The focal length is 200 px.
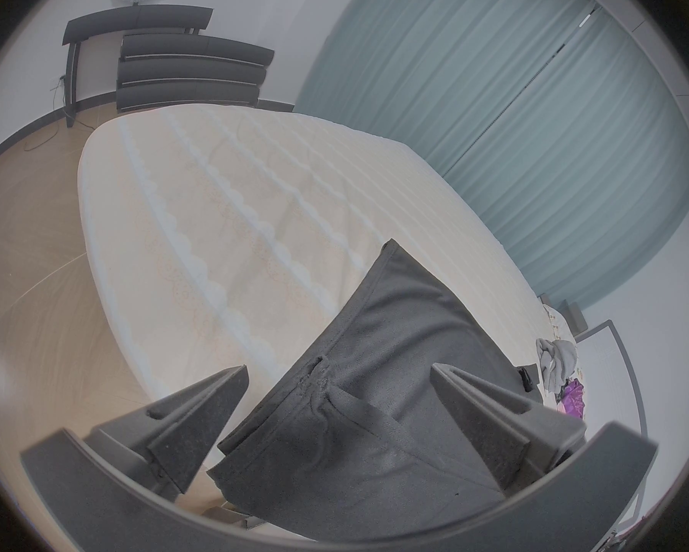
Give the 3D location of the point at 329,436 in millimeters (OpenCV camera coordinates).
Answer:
(-10, 117, 120)

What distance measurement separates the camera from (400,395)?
166 mm

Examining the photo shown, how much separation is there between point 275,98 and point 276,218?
2173 millimetres

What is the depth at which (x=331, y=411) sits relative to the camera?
13.3 cm

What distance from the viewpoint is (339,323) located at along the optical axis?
0.180 m

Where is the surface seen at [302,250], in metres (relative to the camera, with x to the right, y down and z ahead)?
(-0.045, -0.027, 0.207)

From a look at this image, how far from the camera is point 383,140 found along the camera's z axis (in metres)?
0.792

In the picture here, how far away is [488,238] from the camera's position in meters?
0.830

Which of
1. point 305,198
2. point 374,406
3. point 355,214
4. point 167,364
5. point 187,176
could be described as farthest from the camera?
point 355,214

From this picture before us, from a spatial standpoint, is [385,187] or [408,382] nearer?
[408,382]

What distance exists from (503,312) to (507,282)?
0.277 metres

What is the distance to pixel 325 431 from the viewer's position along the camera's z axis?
0.121 metres

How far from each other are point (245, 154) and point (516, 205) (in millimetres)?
1663

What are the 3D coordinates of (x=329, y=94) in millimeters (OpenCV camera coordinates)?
(-134, -1687, 1440)

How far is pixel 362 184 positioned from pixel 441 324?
29.1 centimetres

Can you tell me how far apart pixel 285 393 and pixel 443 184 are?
1.134 meters

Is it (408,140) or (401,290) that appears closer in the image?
(401,290)

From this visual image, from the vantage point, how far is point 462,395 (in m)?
0.066

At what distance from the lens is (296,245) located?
0.675 ft

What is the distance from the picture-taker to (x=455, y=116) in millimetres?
1036

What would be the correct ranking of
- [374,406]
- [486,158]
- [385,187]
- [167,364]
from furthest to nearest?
1. [486,158]
2. [385,187]
3. [374,406]
4. [167,364]

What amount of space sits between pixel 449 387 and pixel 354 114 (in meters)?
1.983

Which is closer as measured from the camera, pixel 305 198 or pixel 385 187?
pixel 305 198
